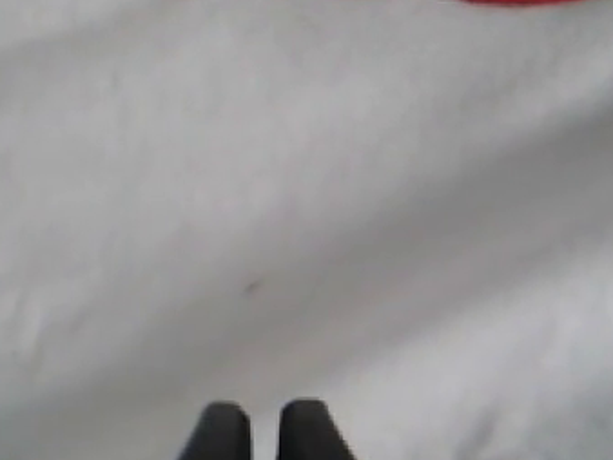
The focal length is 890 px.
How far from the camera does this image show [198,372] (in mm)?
186

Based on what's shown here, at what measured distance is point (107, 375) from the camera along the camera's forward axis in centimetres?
19.4

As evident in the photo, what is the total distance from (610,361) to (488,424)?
0.080 ft

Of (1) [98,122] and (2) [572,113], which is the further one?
(1) [98,122]

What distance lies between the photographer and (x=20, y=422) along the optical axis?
0.201 meters

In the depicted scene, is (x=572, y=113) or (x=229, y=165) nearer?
(x=572, y=113)

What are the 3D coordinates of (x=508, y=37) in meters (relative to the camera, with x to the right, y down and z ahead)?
(0.035, -0.034, 0.159)

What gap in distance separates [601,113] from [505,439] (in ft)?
0.192

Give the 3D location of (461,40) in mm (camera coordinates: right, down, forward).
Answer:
(28, -35, 166)

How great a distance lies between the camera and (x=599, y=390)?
0.152 metres

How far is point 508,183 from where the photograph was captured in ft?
0.515

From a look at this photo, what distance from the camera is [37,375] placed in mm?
201

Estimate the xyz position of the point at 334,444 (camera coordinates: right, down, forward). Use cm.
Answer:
(0.3, 2.4, 10.2)

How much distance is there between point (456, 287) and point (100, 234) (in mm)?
81

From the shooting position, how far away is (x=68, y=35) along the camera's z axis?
203mm

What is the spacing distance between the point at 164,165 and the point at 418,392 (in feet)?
0.237

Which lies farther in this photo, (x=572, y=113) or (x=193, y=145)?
(x=193, y=145)

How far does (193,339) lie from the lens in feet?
0.612

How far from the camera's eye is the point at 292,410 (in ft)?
0.369

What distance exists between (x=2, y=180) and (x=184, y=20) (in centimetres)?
5.8

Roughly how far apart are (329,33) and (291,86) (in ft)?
0.042
